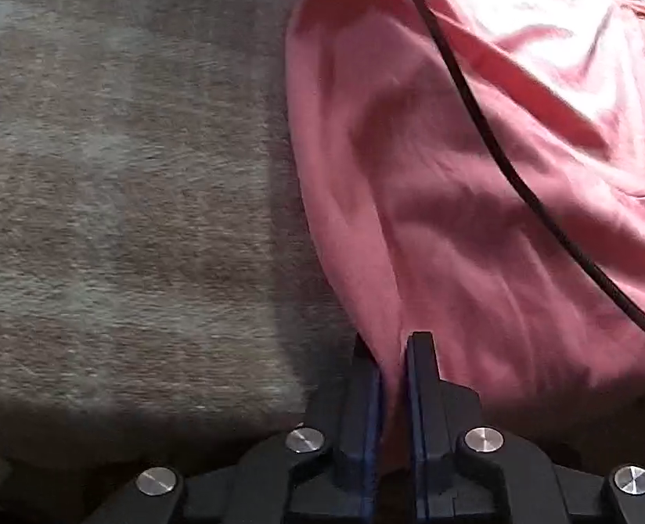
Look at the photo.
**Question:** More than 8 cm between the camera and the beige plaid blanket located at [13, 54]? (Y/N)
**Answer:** Y

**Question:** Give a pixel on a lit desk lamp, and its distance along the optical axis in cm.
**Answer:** I don't see the lit desk lamp anywhere in the frame.

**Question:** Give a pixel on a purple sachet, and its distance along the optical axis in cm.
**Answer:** I don't see a purple sachet.

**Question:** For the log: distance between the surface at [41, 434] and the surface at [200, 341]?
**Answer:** Best guess: 4.9 cm.

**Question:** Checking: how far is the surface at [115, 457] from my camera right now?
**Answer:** 10.8 cm from the camera.

